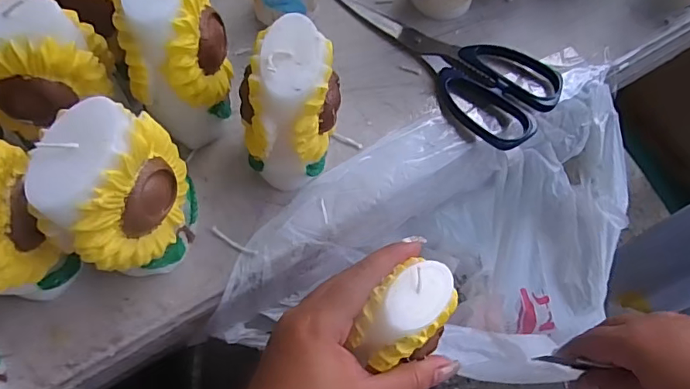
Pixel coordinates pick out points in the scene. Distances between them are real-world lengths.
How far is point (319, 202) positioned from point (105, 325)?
0.14 metres

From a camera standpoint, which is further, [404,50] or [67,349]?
[404,50]

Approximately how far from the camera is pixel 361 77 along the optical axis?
1.139 feet

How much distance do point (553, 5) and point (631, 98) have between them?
0.37 m

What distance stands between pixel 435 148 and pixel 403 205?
44 millimetres

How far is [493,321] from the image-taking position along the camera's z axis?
1.646 feet

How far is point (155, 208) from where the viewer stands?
0.752 feet

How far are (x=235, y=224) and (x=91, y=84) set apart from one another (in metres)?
0.11

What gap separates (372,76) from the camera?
0.35m

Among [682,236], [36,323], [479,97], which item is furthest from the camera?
[682,236]

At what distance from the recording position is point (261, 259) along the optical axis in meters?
0.29

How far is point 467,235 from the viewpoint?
0.56 meters

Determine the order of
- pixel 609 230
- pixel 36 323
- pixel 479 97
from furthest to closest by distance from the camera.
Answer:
1. pixel 609 230
2. pixel 479 97
3. pixel 36 323

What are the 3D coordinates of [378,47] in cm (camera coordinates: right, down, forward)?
(2.5, -10.9, 35.8)

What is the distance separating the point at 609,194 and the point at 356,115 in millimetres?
214

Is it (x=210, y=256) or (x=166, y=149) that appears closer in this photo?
(x=166, y=149)

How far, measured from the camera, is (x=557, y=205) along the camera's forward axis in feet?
1.29

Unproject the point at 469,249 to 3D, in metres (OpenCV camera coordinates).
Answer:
(0.149, 0.066, 0.577)

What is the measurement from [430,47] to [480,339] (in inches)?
9.23

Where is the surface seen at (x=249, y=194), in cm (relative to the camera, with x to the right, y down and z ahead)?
(-5.9, 0.0, 30.5)

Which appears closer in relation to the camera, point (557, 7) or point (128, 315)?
point (128, 315)

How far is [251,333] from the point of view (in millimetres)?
313

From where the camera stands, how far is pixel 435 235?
1.992ft
